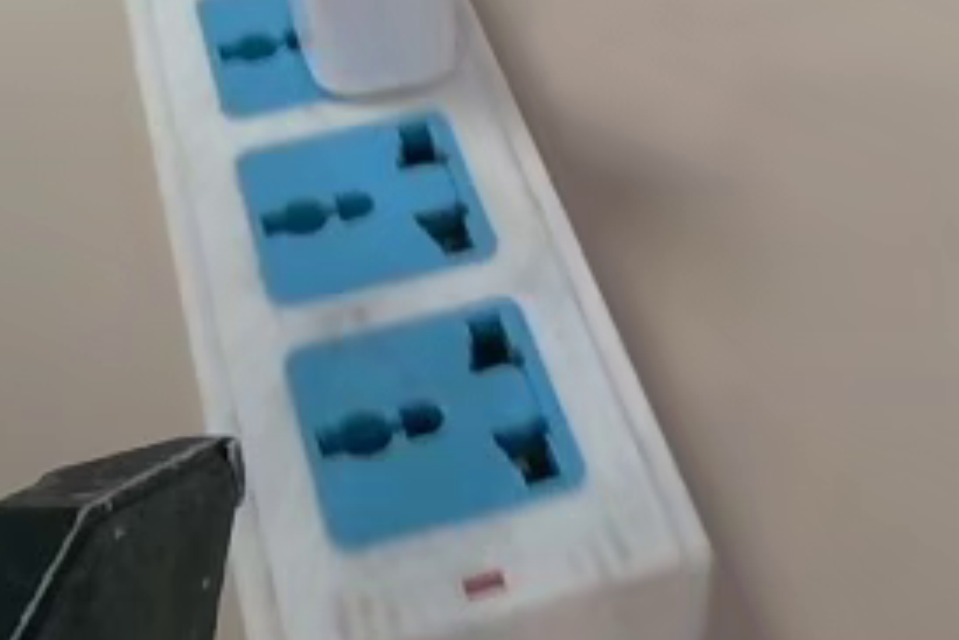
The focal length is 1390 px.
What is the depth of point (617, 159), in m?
0.260
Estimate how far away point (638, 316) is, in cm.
23.6
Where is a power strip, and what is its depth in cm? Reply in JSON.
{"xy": [470, 557], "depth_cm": 17.2}
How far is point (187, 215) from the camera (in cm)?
20.6
